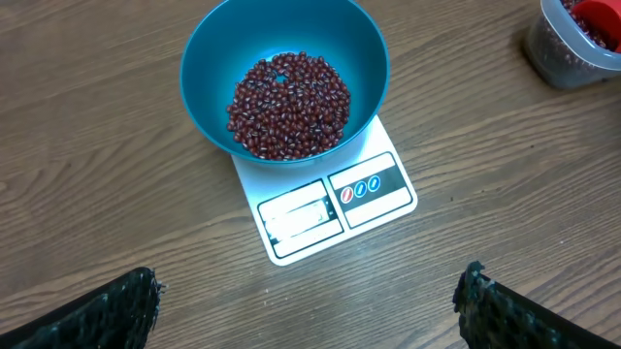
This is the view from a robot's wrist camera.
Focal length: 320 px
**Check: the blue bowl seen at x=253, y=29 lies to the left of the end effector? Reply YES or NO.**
YES

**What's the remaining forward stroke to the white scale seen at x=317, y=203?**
188 mm

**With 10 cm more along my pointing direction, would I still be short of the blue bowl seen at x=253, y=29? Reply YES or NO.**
YES

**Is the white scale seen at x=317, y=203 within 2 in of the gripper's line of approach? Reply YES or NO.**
NO

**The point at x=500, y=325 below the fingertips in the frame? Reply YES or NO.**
YES

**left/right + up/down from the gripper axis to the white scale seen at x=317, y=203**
right 6 mm and down 84 mm

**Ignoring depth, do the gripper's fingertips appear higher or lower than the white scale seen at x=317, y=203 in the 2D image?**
lower

